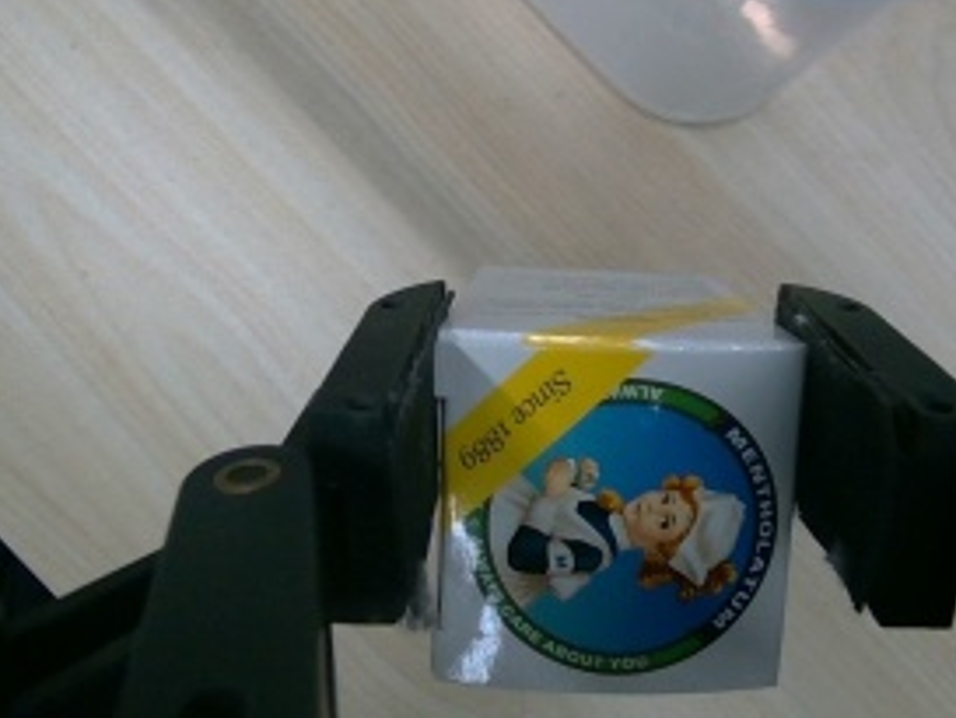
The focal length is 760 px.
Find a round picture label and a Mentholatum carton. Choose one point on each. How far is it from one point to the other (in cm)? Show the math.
Round picture label: at (625, 534), depth ≈ 8.3 cm
Mentholatum carton: at (621, 376), depth ≈ 8.1 cm
Gap in the image plane ≈ 1.7 cm
Depth gap = 8.3 − 8.1 = 0.2 cm
Distance = √(gap in the image plane² + depth gap²) = √(1.7² + 0.2²) = 1.7 cm
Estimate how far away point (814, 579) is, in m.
0.192
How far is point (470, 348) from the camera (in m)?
0.082
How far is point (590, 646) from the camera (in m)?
0.085
